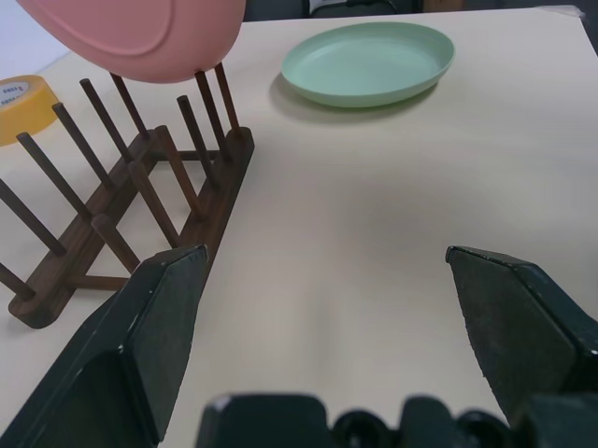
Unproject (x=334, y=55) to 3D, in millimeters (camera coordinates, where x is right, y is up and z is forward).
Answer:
(48, 219, 457)

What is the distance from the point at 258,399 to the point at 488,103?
0.377 m

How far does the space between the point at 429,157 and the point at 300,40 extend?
0.308m

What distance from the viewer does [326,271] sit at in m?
0.240

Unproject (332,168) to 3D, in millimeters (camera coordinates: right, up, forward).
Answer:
(30, 52, 311)

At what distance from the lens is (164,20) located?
22.0 cm

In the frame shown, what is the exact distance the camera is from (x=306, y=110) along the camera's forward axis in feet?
1.251

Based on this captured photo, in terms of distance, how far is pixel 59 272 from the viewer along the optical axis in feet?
0.845

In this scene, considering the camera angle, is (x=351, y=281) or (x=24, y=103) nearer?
(x=351, y=281)

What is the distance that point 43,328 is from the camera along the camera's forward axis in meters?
0.242

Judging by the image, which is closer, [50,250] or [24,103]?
[50,250]

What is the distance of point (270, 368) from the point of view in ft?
0.661

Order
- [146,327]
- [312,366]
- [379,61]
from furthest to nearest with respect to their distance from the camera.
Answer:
[379,61], [312,366], [146,327]

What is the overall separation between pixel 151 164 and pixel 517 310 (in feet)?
1.109

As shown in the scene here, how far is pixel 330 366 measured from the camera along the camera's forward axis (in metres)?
0.197

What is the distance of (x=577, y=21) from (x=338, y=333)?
488 mm

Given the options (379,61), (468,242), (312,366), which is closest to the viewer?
(312,366)

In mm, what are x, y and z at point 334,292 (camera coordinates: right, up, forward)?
(24, -38, 228)

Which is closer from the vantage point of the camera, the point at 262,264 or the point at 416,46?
the point at 262,264

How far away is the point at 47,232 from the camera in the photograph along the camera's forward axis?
0.255 metres

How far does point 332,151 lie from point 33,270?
256 millimetres

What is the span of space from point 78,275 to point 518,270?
27.2 centimetres

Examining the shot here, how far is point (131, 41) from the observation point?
236 mm
